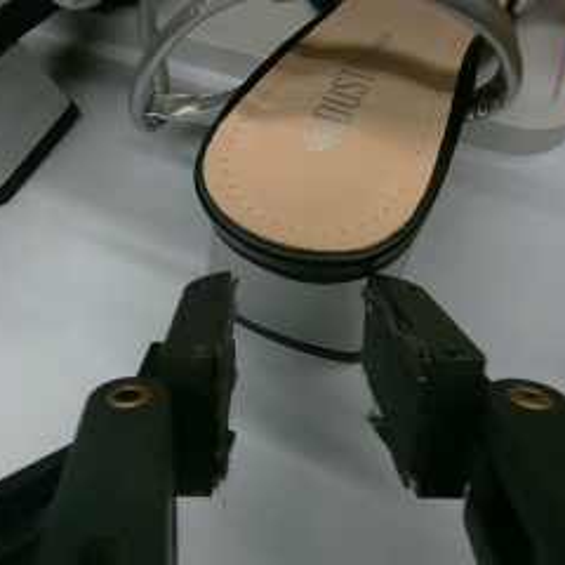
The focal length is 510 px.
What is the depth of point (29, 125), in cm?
17.3
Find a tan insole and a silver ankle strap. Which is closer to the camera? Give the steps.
Tan insole: pixel (321, 156), depth ≈ 11.2 cm
Silver ankle strap: pixel (158, 107), depth ≈ 17.5 cm
Comparison: 11.2 < 17.5
Closer to the camera: tan insole
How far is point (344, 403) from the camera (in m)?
0.136
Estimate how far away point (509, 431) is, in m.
0.061
